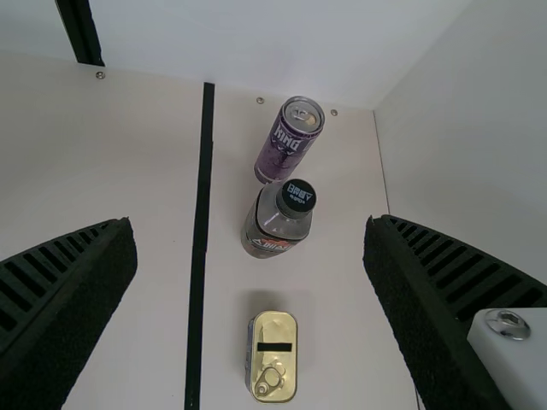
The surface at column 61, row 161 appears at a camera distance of 45.7 centimeters.
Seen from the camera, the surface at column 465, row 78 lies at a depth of 44.2 centimeters.
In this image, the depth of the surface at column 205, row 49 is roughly 50.6 centimeters.
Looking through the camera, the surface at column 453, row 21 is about 46.8 centimeters away.
